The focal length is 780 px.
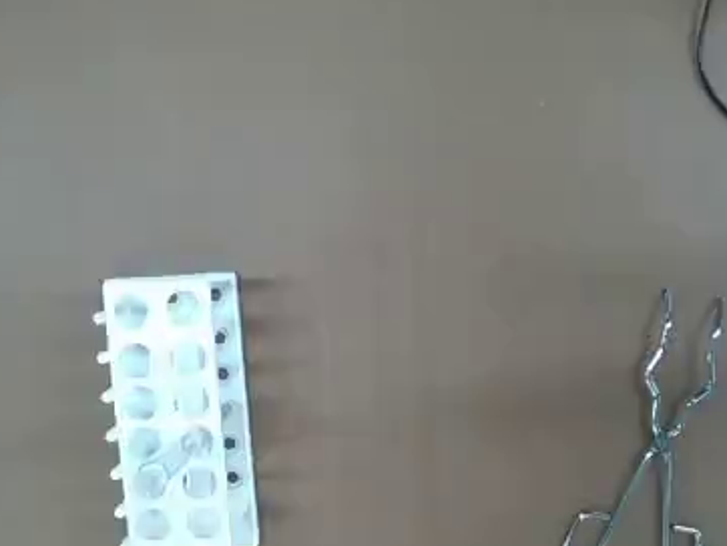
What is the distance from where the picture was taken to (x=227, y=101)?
592 mm

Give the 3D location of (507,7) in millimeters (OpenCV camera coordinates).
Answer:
(103, -189, 582)

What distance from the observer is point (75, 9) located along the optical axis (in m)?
0.59

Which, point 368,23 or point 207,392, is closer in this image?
point 207,392

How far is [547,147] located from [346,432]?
0.865 feet

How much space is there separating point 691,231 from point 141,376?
0.41 metres

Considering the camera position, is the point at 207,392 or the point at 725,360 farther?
the point at 725,360

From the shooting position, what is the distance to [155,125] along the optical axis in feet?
1.95

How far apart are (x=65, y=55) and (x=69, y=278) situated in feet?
0.54

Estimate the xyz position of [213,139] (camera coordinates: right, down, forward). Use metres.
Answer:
(-0.111, -0.097, 0.594)

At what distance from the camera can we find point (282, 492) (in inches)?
23.91

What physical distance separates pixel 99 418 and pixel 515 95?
0.40m

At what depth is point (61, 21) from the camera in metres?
0.59

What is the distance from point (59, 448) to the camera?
61.1 cm

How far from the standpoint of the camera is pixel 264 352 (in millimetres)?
601

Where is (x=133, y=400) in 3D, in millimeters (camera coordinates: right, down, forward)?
(-152, 85, 511)

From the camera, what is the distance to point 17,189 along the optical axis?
1.972 ft

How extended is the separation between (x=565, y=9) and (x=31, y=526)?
574mm

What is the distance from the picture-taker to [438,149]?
1.932 ft

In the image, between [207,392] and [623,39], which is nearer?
[207,392]

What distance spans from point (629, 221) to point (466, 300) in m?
0.13
